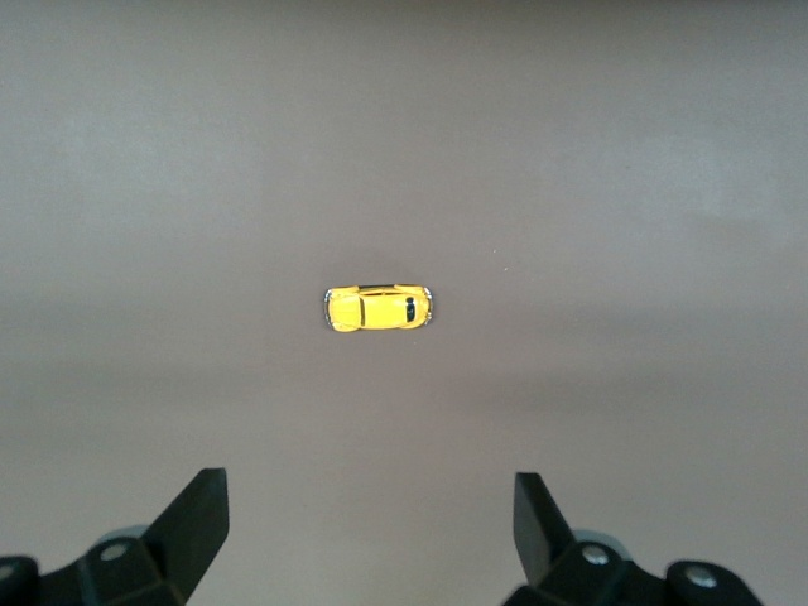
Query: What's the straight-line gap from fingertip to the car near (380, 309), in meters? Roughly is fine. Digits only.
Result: 0.34
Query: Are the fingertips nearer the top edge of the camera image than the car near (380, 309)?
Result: no
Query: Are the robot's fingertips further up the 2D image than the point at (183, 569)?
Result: yes
